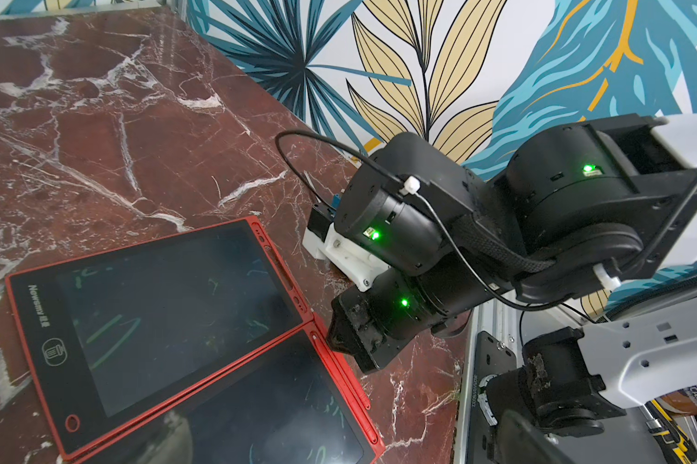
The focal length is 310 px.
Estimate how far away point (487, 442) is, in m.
0.375
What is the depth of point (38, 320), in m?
0.240
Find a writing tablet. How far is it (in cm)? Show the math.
Position in the image: (139, 319)
Edges: (135, 245), (188, 391)
Span in pixels = sqrt((188 - 135)^2 + (391 - 245)^2) = 155 px
Actual span ≈ 14.2 cm
Depth = focal length * actual span / span in pixels = 310 * 14.2 / 155 = 28.4 cm
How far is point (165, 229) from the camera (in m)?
0.330
